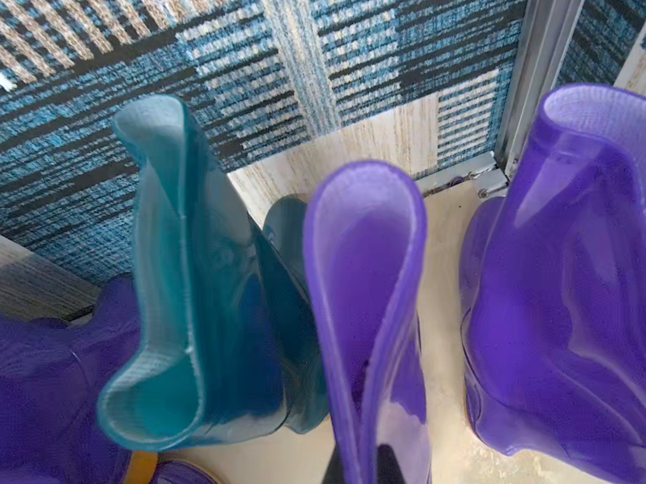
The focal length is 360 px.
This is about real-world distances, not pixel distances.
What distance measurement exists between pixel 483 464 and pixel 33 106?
475 millimetres

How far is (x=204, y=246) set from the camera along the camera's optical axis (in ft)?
0.592

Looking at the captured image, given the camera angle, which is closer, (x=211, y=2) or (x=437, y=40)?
(x=211, y=2)

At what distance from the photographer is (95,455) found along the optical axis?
12.54 inches

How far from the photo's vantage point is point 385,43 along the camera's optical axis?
34.1 centimetres

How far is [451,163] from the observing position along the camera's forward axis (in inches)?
19.21

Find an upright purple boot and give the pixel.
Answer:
(372,290)

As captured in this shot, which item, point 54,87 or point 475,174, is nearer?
point 54,87

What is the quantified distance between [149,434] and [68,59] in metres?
0.277

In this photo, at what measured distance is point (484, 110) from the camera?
0.427 m

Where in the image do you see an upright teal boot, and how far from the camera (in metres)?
(196, 308), 0.160 metres

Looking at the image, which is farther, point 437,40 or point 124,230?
point 124,230

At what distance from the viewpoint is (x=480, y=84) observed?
39.6 cm

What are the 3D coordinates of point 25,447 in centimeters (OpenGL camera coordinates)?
(-21.5, -14.1, -28.4)

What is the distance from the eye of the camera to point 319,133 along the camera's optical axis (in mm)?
403

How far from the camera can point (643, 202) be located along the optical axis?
0.128 m

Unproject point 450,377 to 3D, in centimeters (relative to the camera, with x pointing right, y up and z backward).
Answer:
(13.3, -13.1, -35.7)

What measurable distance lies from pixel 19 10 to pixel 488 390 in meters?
0.409

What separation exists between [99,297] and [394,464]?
1.544 ft
